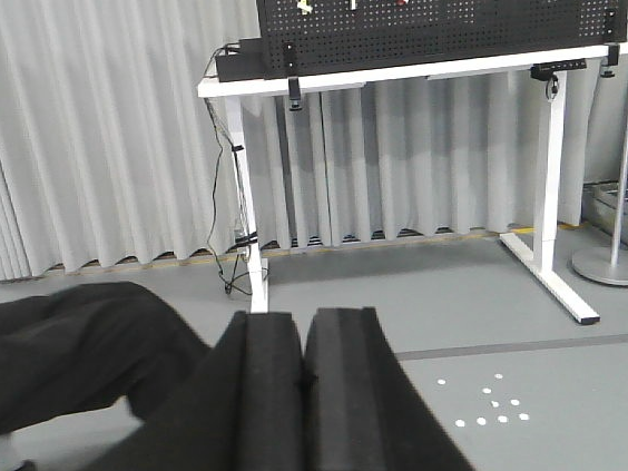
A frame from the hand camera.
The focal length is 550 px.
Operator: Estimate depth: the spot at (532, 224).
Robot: 2.435 m
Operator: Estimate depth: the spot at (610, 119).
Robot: 2.434 m
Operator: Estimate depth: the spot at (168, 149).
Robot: 2.218 m
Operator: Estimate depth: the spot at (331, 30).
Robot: 1.415 m
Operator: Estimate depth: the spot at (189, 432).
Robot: 0.076 m
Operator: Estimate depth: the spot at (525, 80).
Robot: 2.196 m
